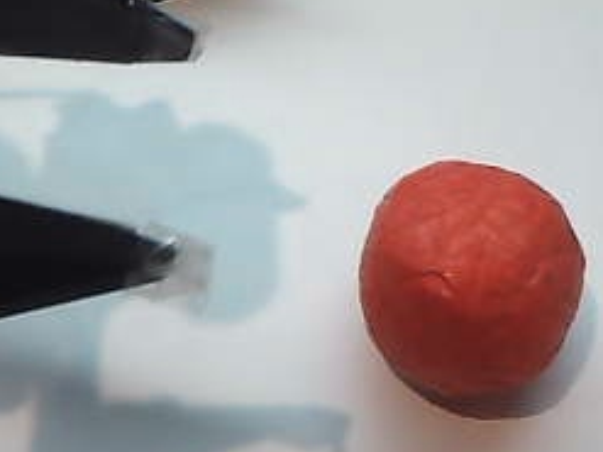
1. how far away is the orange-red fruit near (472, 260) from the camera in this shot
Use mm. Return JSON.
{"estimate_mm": 324}
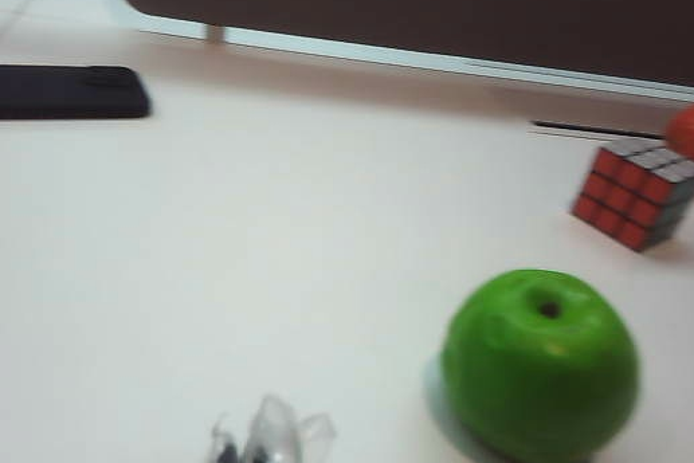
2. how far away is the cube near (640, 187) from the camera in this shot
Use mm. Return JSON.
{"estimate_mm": 421}
